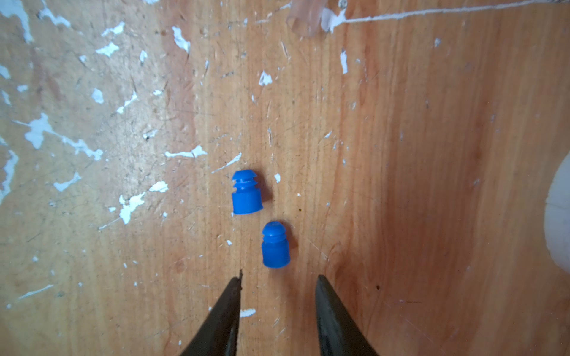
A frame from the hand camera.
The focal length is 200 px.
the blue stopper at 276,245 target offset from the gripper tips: left: 2 mm, then up: 3 mm, then forward: 21 mm
